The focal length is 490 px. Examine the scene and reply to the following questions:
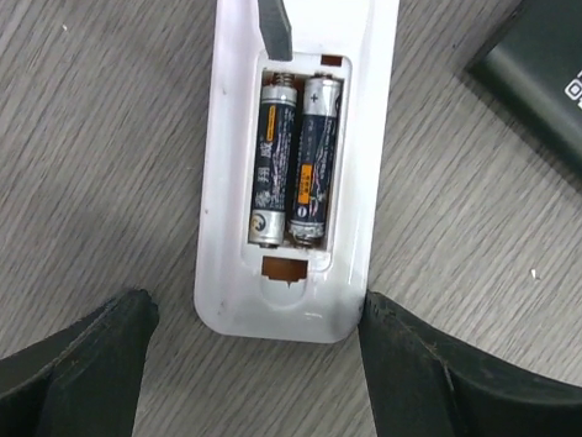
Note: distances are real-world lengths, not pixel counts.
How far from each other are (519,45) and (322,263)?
7.9 centimetres

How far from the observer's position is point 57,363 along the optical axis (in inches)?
3.33

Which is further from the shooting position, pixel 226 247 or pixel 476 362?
pixel 226 247

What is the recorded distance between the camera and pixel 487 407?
67mm

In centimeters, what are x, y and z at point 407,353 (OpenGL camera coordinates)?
(2.5, -2.9, -10.3)

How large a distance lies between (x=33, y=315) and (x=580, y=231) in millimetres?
174

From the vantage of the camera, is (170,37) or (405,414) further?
(170,37)

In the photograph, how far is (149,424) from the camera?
152 millimetres

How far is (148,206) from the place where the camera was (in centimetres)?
14.7

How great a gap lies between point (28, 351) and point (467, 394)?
0.081 m

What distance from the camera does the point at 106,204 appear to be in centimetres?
14.6

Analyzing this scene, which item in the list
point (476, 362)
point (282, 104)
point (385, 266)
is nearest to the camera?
point (476, 362)

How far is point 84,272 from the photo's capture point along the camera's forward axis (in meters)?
0.147

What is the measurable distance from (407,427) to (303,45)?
0.096 m

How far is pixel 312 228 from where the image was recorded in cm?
13.3

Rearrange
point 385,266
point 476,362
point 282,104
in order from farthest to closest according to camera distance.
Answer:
point 385,266 → point 282,104 → point 476,362

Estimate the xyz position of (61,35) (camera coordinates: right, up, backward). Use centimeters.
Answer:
(-6.8, 5.4, -14.2)

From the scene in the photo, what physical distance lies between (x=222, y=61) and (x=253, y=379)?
0.317ft

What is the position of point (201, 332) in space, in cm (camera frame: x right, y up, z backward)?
(-2.8, -3.6, -15.1)

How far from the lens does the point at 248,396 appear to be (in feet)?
0.504

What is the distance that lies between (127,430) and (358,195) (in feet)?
0.285

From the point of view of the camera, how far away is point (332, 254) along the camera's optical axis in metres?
0.136
